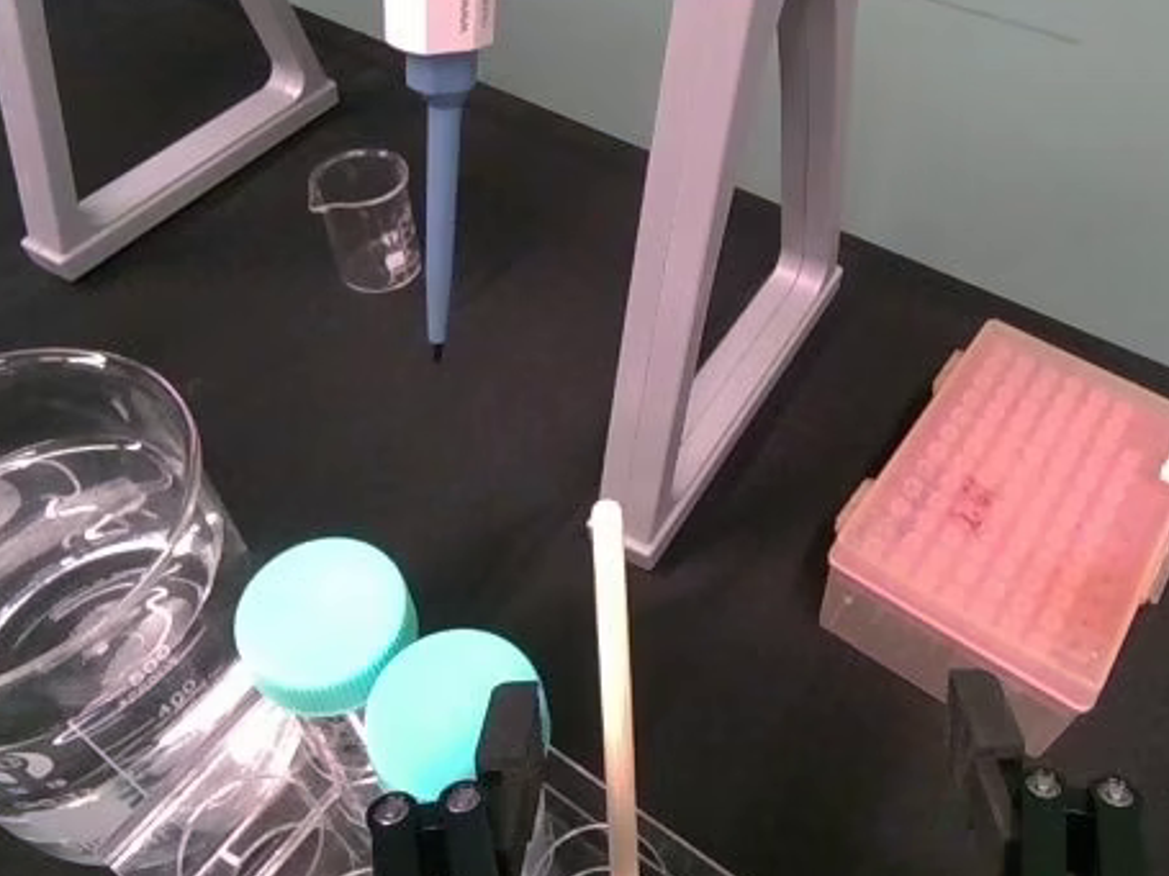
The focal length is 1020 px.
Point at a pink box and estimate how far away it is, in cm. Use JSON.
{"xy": [1003, 548], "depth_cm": 30.3}
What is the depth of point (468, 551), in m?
0.352
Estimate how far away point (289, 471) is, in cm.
37.2
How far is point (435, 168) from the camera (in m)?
0.288
